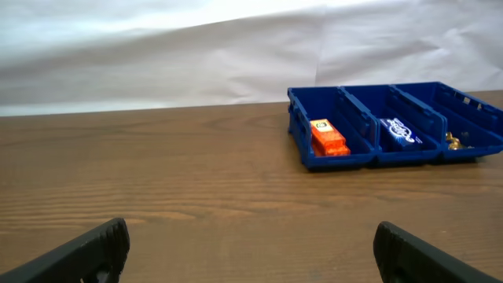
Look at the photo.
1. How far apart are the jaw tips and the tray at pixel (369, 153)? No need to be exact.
13 inches
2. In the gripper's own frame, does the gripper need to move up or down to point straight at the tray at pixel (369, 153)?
down
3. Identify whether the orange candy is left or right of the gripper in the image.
right
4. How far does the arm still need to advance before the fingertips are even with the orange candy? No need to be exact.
12 inches
